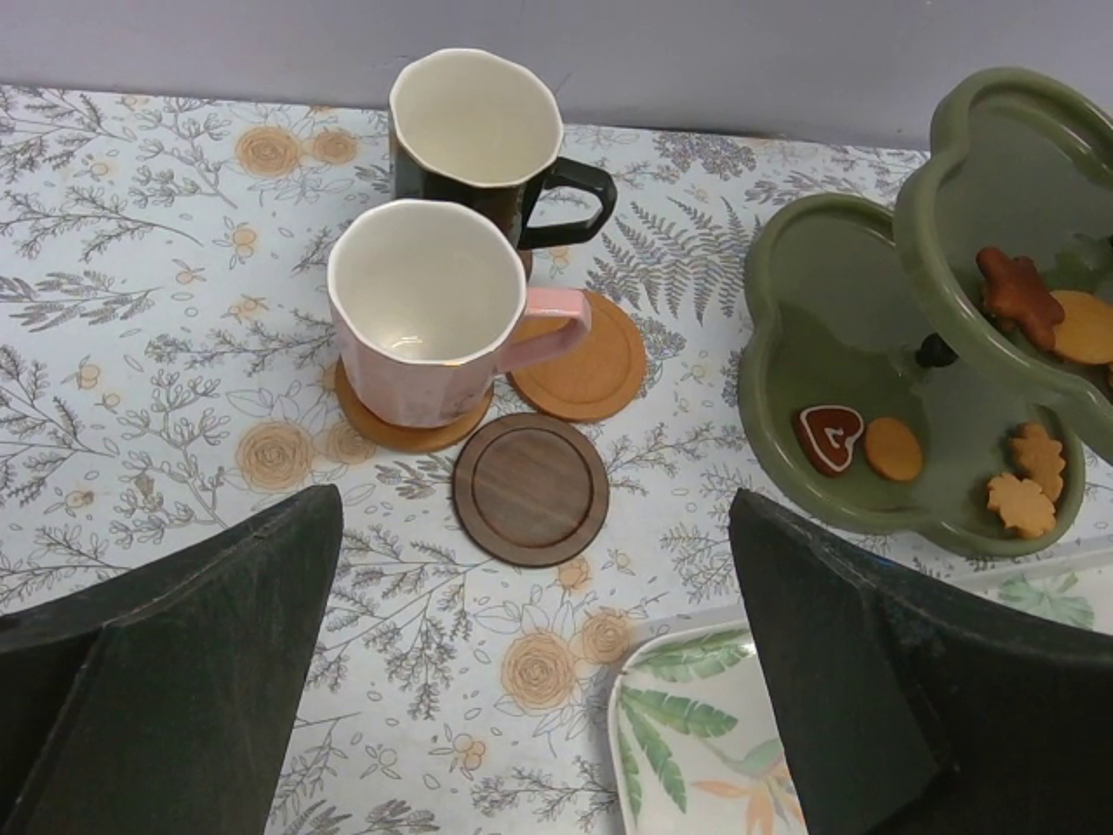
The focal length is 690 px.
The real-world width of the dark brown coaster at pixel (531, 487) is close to 0.09m.
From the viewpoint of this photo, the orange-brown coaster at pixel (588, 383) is 0.41m away.
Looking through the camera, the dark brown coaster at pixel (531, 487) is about 0.39m away.
